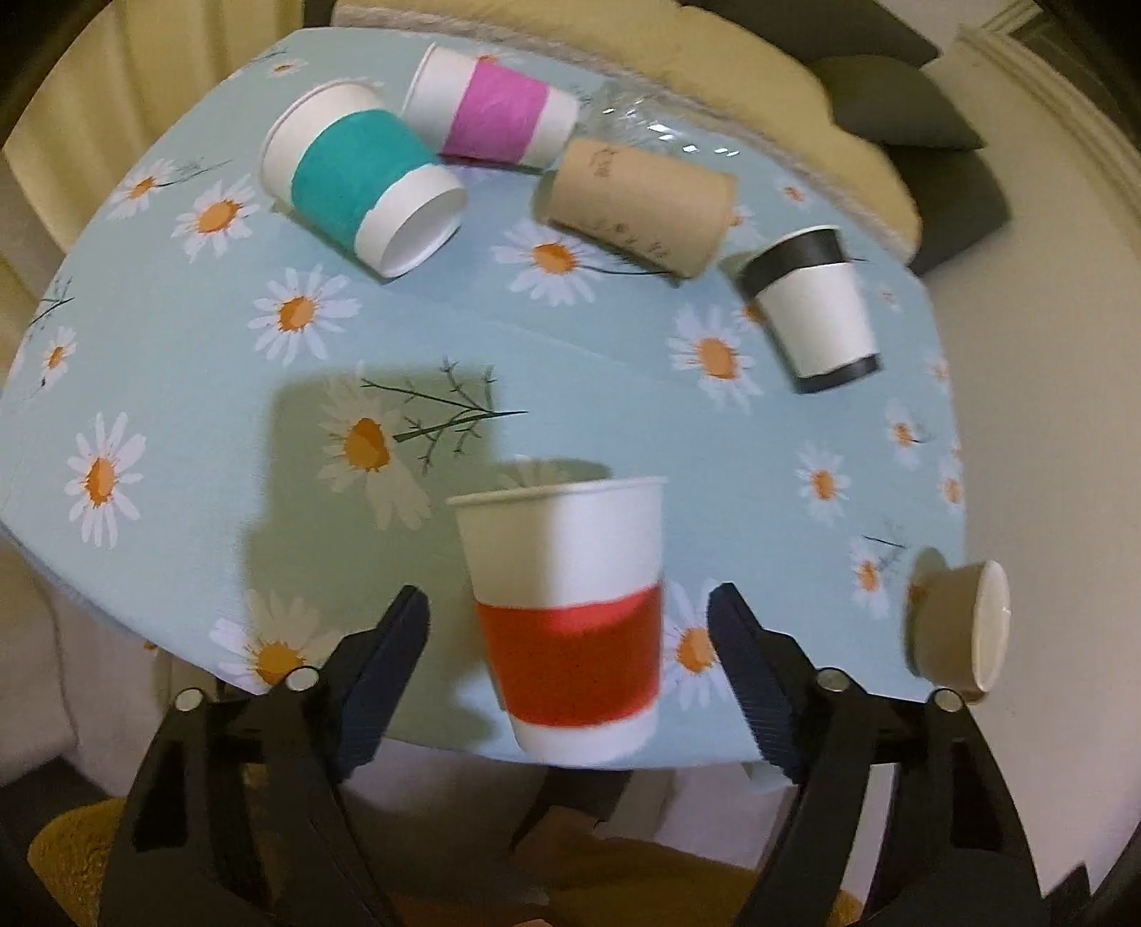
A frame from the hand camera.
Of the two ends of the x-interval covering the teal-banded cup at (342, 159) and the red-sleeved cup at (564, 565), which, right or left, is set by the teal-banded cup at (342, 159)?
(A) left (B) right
(A)
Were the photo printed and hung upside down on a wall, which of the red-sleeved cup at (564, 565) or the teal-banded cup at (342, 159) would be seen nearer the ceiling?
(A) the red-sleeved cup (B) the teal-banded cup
(A)
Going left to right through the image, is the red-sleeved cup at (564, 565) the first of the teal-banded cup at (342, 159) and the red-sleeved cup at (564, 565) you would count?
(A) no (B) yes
(A)
